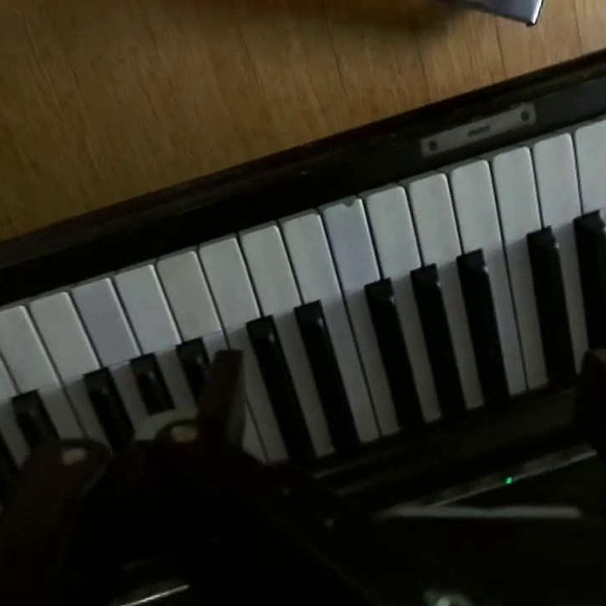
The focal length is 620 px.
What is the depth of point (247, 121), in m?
1.011
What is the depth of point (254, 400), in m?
0.357
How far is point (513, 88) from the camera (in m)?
0.362
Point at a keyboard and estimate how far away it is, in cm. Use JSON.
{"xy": [573, 213], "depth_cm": 34.2}
